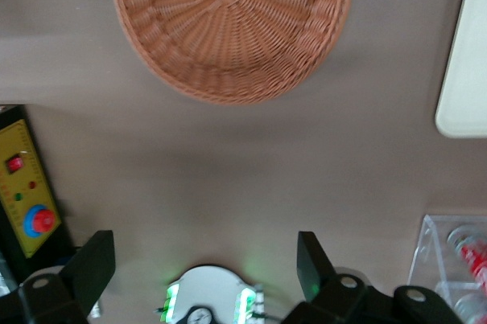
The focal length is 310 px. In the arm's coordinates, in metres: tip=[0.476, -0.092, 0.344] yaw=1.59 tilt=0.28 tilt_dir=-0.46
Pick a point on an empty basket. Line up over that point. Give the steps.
Empty basket: at (229, 11)
Going straight down, the gripper lands at: (249, 87)
Gap right in the picture ≈ -0.029 m
Gap up in the picture ≈ 0.099 m
Picture right, in the arm's axes = (cos(yaw), sin(yaw)) = (cos(1.59), sin(1.59)) = (-0.019, 1.000)
Picture up, in the arm's axes = (-sin(yaw), cos(yaw)) = (-1.000, -0.019)
Move = gap right × picture right + gap up × picture up = -0.029 × (-0.019, 1.000) + 0.099 × (-1.000, -0.019) = (-0.098, -0.031) m
Target = tip + move = (0.476, -0.092) + (-0.098, -0.031) = (0.378, -0.123) m
Distance to move = √((-0.098)² + (-0.031)²) = 0.103 m
Lined up before moving (within 0.02 m)? 0.103 ≥ 0.02, so no
